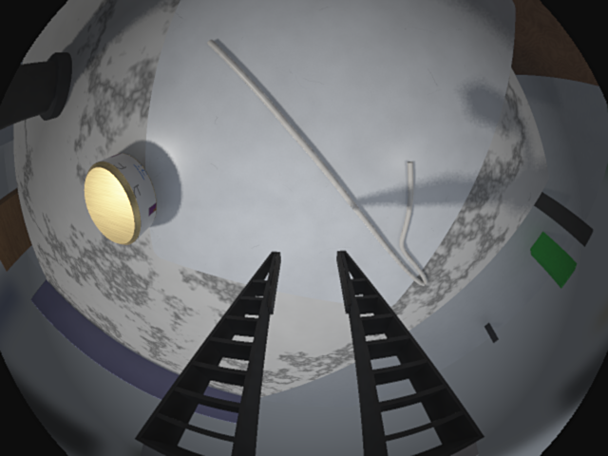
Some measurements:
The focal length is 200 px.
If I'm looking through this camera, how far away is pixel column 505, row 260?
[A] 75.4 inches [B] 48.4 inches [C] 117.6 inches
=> B
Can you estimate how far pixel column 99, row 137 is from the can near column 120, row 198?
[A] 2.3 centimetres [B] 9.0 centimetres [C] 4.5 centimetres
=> B
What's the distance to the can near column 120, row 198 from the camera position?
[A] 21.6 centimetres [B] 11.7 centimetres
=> B
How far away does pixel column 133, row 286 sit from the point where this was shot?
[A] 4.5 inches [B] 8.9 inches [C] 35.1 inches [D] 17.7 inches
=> B
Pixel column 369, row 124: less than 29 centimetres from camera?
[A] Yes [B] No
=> A
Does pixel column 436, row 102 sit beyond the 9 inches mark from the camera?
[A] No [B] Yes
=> A
